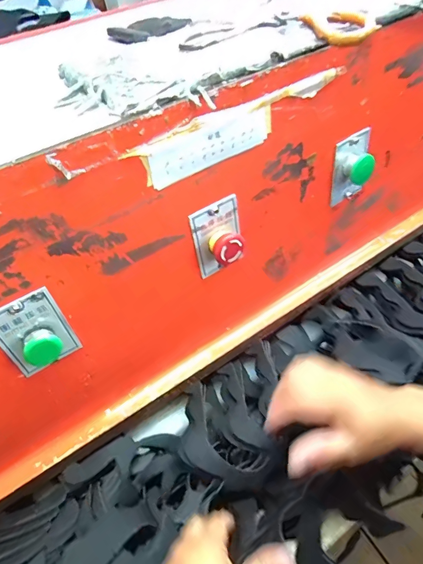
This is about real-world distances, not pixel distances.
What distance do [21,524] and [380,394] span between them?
39.5cm

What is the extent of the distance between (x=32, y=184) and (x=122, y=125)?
8.5 centimetres

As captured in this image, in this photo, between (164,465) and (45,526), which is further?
(164,465)

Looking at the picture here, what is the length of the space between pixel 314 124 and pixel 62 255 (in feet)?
0.995

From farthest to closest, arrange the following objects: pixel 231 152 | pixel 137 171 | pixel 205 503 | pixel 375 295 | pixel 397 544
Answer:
pixel 397 544, pixel 375 295, pixel 205 503, pixel 231 152, pixel 137 171

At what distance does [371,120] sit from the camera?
0.481 m

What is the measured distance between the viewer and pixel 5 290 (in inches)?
12.88

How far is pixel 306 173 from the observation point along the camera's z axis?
46.6 centimetres

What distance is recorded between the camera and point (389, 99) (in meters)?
0.476

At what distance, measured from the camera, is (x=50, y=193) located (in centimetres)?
30.5

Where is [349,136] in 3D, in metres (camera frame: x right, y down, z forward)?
(0.170, -0.180, 0.472)

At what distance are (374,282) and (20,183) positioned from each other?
1.718 feet

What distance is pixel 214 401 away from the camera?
53.8cm

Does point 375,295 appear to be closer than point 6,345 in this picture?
No

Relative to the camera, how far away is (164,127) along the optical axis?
0.328 m

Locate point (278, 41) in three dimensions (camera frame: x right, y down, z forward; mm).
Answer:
(65, -232, 369)

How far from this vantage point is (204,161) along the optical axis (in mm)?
369

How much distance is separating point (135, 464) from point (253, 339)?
0.759 ft

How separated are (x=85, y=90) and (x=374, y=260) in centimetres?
50.5

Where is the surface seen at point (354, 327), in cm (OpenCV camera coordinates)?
(19.7, 6.3, 52.5)

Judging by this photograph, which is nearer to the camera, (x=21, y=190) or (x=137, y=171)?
(x=21, y=190)

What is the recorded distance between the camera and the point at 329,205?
525 mm

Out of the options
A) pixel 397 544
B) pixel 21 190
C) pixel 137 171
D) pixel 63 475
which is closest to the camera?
pixel 21 190
